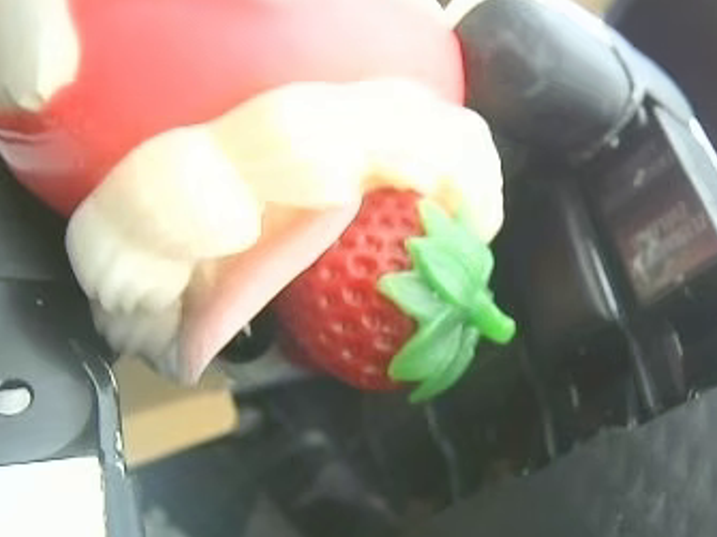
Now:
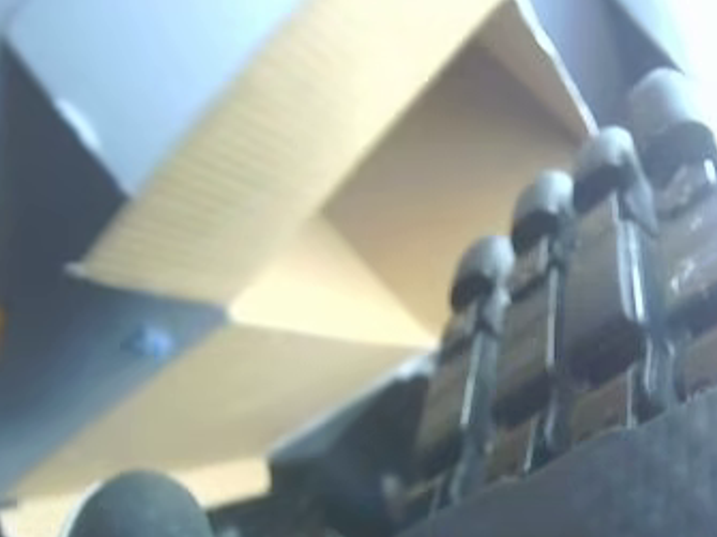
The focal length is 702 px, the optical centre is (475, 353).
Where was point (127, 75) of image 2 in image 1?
out of view
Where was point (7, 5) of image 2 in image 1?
out of view
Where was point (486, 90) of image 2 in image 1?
out of view
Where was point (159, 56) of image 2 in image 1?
out of view
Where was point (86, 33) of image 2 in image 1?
out of view
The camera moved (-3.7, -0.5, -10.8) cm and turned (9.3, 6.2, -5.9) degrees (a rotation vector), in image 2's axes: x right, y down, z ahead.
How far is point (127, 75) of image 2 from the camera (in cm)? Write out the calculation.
Match in image 1: out of view, so can't triangulate
Depth ~ 25.6 cm
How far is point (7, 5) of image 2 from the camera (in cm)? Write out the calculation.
Match in image 1: out of view, so can't triangulate
Depth ~ 28.0 cm
